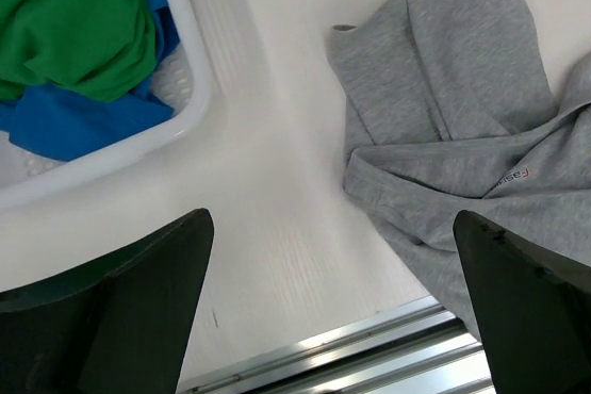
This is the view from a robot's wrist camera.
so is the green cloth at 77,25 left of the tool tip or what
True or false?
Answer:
true
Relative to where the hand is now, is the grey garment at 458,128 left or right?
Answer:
right
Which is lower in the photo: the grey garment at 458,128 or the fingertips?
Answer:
the fingertips
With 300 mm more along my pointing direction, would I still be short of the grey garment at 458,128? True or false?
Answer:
false
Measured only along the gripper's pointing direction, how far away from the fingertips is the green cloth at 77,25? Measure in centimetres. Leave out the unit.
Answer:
19
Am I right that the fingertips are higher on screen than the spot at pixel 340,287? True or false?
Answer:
true
